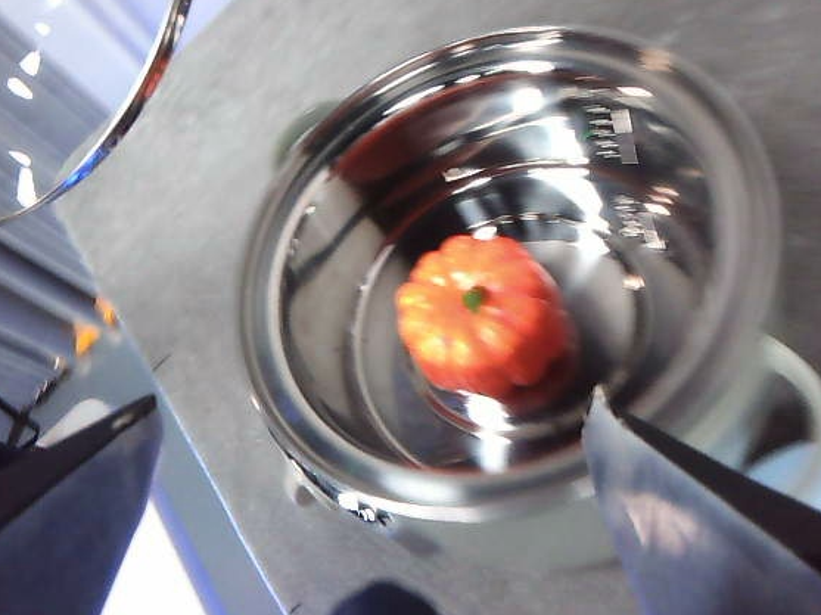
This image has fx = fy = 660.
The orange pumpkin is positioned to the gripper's right.
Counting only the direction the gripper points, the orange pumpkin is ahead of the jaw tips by 160 millimeters.
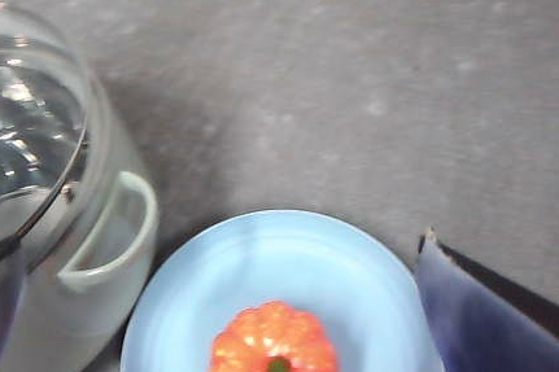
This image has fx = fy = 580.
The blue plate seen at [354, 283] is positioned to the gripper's right.
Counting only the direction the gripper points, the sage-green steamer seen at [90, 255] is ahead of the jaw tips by 165 millimeters.
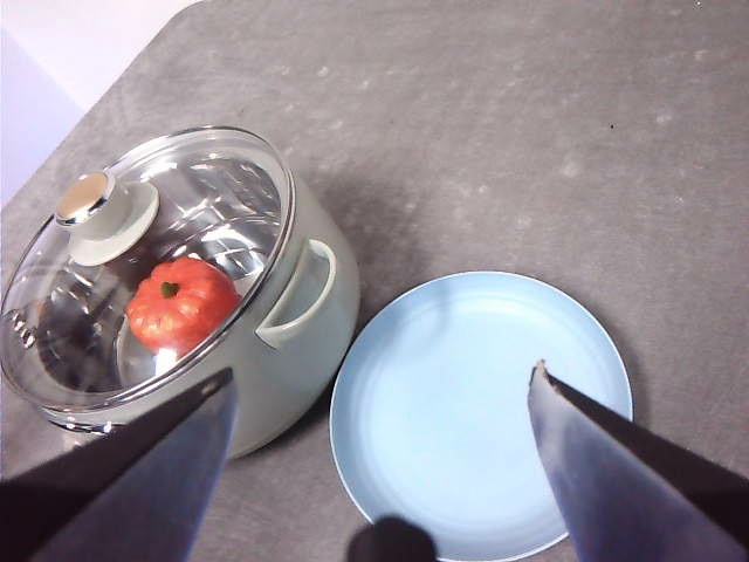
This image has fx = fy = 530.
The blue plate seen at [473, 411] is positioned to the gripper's right.
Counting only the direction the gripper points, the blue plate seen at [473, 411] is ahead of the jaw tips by 194 millimeters.
